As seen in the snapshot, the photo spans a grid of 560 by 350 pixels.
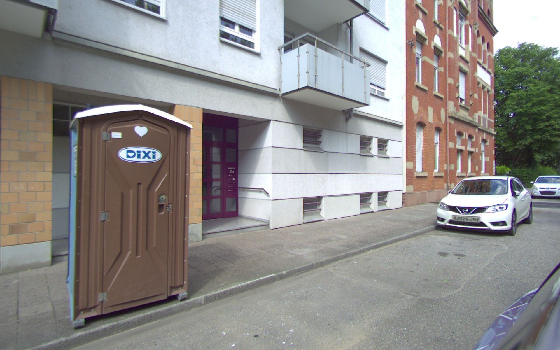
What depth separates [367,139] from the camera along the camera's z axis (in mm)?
11044

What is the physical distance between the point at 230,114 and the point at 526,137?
132 ft

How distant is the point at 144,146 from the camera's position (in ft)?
10.4

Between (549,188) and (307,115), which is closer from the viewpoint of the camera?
(307,115)

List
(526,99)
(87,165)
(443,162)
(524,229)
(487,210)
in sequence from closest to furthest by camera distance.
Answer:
(87,165), (487,210), (524,229), (443,162), (526,99)

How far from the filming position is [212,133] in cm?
1013

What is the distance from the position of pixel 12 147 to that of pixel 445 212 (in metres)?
9.52

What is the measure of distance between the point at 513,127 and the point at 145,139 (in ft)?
142

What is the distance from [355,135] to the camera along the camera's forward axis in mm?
10272

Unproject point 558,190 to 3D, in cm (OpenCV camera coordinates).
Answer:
(1760, 115, 1803)

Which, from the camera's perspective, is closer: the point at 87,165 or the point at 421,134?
the point at 87,165

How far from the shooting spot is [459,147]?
679 inches

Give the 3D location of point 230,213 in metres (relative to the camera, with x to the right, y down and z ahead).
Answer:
(-1.35, 1.20, 8.61)

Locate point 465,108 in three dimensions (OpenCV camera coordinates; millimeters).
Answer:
(11767, -3758, 18020)

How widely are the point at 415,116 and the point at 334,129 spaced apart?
20.1 feet

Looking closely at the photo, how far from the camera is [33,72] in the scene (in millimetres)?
4473

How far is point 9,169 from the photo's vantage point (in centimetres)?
429

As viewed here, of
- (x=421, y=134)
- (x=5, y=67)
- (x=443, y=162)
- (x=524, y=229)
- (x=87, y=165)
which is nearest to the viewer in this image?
(x=87, y=165)

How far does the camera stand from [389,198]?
11946 millimetres

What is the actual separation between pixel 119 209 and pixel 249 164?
18.1ft

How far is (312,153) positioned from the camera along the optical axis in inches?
344

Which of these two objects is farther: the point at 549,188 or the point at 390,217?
the point at 549,188

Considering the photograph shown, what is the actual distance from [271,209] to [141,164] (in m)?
4.86
